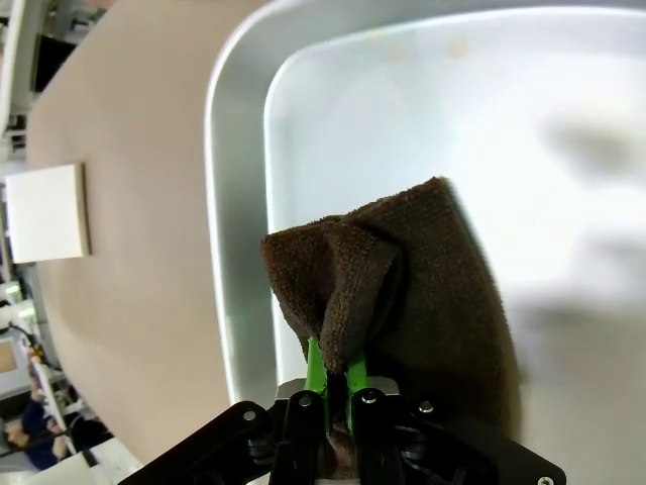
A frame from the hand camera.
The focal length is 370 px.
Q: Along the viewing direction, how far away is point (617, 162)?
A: Roughly 3.6 in.
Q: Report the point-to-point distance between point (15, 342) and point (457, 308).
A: Looks like 121.5 in.
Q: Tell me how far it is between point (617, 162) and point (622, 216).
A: That's roughly 0.7 in.
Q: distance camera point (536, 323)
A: Somewhere near 4.6 in.
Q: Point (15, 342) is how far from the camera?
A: About 78.8 in.
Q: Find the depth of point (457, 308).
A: About 4.9 in.
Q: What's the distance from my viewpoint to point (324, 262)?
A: Estimated at 5.0 in.
